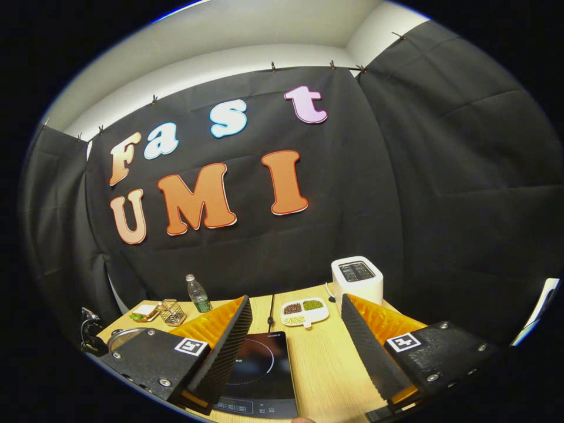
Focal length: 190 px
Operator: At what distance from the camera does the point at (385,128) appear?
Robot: roughly 31.6 inches
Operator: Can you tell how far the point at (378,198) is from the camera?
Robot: roughly 32.2 inches
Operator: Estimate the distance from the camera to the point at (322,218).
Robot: roughly 32.6 inches
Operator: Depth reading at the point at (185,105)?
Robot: roughly 32.9 inches
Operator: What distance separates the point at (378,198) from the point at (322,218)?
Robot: roughly 11.7 inches
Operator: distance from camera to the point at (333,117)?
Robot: roughly 33.1 inches
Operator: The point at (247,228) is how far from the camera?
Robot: roughly 32.5 inches
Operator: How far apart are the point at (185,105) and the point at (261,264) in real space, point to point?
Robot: roughly 43.1 inches
